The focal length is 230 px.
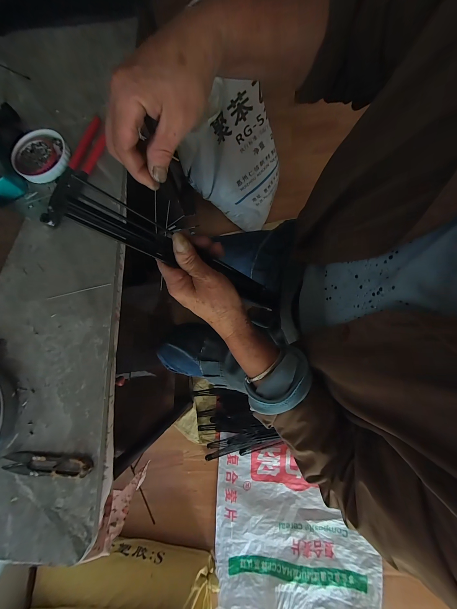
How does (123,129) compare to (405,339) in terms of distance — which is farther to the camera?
(123,129)

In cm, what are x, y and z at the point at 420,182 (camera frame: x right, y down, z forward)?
(12.9, -8.2, 15.8)

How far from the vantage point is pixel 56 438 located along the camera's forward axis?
0.993ft

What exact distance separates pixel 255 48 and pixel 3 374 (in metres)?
0.49

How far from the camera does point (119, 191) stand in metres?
0.37

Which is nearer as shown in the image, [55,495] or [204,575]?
[55,495]

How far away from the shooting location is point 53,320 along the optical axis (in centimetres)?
33.5

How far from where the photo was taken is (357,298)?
0.23 metres

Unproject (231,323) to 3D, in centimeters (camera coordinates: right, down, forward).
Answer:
(0.4, 2.1, 25.4)

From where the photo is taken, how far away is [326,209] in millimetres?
257

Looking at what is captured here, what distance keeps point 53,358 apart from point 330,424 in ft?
1.18

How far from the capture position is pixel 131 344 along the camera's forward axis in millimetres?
701

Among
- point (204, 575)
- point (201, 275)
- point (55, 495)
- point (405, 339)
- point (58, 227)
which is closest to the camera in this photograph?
point (405, 339)

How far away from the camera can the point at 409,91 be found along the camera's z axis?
0.16 metres

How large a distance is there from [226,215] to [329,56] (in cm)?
96.5

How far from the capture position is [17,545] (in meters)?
0.28

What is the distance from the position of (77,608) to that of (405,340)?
1312 millimetres

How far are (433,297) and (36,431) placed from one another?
454 mm

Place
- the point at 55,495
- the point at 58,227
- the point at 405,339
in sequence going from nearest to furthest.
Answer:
the point at 405,339 → the point at 55,495 → the point at 58,227

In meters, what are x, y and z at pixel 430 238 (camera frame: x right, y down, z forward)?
(0.137, -0.044, 0.158)

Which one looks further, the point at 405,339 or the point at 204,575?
the point at 204,575

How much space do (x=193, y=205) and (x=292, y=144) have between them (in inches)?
28.28

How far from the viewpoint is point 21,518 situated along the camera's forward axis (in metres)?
0.29
